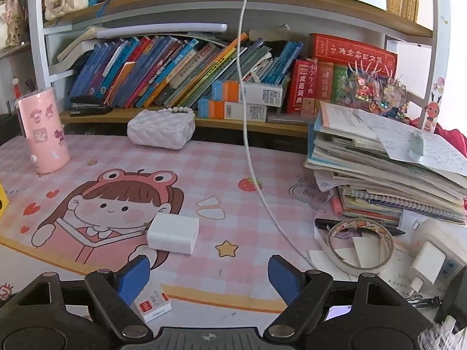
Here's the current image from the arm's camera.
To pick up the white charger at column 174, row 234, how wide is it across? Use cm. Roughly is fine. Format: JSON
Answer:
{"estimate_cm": 5}
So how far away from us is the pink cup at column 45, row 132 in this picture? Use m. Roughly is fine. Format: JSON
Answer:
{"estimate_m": 0.38}
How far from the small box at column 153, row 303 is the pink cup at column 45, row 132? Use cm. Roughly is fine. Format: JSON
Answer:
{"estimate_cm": 38}
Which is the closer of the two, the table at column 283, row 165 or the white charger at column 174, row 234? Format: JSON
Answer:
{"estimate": "white charger"}
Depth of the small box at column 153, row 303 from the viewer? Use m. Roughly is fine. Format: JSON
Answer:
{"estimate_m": 0.21}
